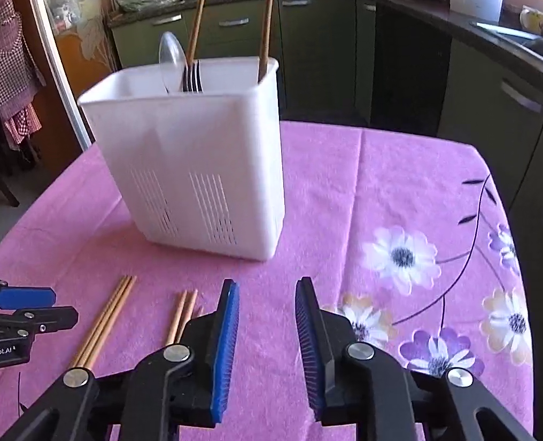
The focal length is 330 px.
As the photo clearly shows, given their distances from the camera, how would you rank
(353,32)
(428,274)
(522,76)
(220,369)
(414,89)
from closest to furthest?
(220,369) → (428,274) → (522,76) → (414,89) → (353,32)

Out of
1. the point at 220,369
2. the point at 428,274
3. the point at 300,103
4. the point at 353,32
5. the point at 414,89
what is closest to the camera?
the point at 220,369

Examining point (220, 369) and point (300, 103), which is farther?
point (300, 103)

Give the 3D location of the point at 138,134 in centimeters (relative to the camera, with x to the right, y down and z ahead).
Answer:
(-9.0, -5.8, 20.5)

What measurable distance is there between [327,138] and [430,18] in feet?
2.422

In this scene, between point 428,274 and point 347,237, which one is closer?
point 428,274

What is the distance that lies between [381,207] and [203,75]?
0.685 ft

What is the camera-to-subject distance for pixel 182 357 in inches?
3.16

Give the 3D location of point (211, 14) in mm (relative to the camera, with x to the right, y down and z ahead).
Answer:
(-290, -1008, 1370)

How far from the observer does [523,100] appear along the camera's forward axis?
1.610ft

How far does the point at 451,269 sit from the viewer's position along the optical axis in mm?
257

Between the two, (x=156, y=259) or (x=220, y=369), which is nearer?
(x=220, y=369)

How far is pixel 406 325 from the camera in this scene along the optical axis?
0.226m

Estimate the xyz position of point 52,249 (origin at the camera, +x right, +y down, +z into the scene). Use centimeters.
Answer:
(-24.8, 3.5, 31.3)

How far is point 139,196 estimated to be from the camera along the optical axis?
25.7cm

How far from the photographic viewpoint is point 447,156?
37.1cm

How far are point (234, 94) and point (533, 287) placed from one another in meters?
0.745

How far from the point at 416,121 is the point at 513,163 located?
55.1 cm

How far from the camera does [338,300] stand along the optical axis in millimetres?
249

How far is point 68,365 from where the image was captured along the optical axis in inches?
8.49

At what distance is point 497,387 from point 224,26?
5.589 ft

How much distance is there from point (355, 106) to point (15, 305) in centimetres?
191.6

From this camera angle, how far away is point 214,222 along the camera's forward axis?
25.6 centimetres
